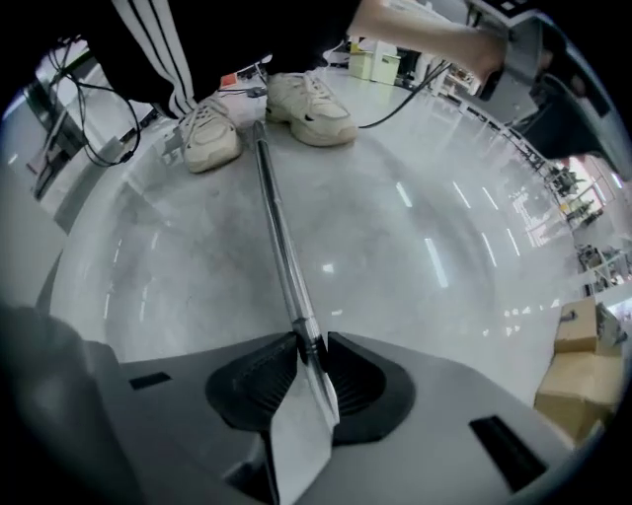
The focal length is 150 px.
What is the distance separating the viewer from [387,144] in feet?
0.973

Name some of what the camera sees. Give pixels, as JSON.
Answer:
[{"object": "broom handle", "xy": [277, 222]}]

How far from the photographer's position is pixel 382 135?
1.016 feet

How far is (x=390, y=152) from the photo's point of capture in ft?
0.938
